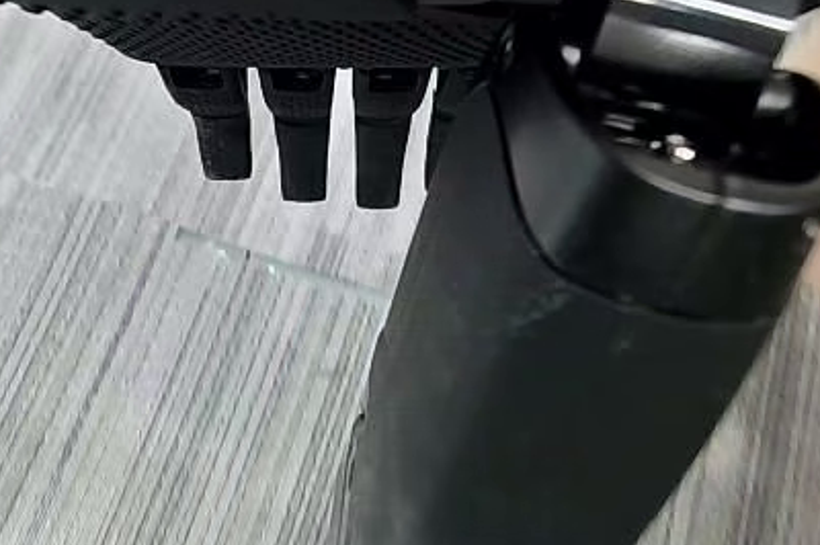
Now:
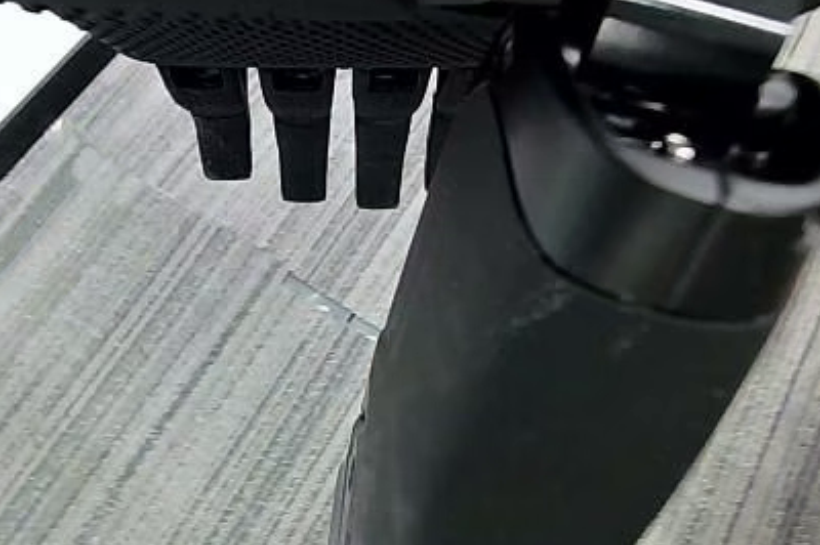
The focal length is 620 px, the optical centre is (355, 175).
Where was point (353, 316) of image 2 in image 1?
[250, 253]
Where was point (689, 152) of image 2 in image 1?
on the gripper
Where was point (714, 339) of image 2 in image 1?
on the gripper
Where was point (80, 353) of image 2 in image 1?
out of view
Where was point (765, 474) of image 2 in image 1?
hidden
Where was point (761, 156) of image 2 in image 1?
on the gripper
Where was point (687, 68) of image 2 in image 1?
on the gripper
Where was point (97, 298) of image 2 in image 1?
out of view
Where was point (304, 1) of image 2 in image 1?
on the gripper
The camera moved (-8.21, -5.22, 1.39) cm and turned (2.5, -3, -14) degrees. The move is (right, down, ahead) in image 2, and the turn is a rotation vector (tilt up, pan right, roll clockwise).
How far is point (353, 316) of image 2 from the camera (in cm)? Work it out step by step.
In image 1: (250, 253)
Lens distortion: small
Without the rotation = (250, 253) rotated by (-2.5, 3, 14) degrees = (263, 256)
Shift in x = 263 - 353 = -90 px
Pixels from centre = 263 - 355 = -92 px
Depth = (focal length * move right - pixels from centre * move ahead) / shift = (620 * (-8.21) - (-92) * 1.39) / (-90) = (-5090.2 - (-127.88)) / (-90) = -4962.32 / (-90) = 55.1 cm
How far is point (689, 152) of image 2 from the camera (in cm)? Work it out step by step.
In image 1: it moves with the camera, so can't triangulate
Depth by eye ≈ 6.0 cm
